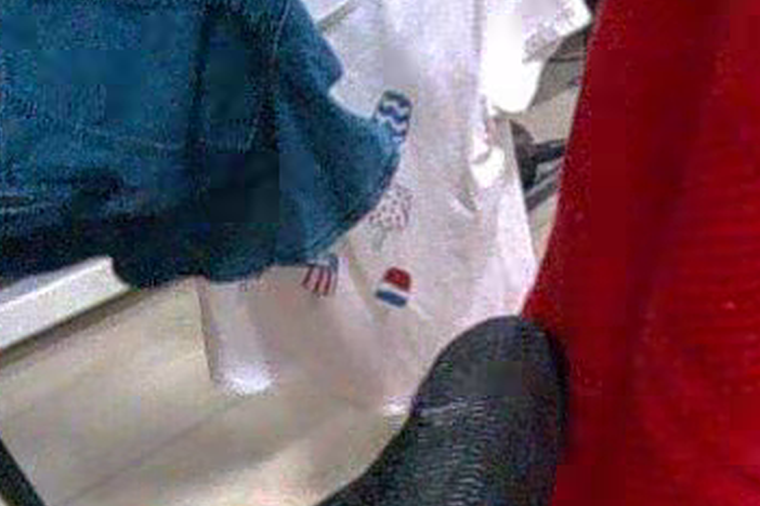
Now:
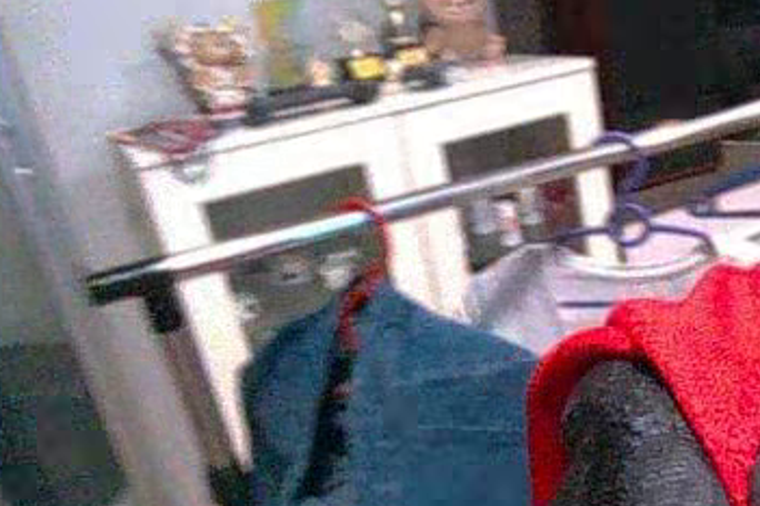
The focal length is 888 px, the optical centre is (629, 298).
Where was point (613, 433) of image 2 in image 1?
on the gripper
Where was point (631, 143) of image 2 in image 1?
out of view
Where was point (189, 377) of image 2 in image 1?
out of view
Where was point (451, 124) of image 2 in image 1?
out of view
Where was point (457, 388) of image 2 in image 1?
out of view
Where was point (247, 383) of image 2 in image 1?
out of view
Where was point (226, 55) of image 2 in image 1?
out of view
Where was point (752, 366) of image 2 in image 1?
moved
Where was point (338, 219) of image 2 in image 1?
out of view
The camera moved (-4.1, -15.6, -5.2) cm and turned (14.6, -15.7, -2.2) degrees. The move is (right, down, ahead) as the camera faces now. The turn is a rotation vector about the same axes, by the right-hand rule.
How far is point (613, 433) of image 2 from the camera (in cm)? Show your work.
Same point in image 1: it moves with the camera, so can't triangulate
Estimated depth ~ 7.0 cm
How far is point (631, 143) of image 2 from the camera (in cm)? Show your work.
Same point in image 1: out of view, so can't triangulate
Estimated depth ~ 78.1 cm
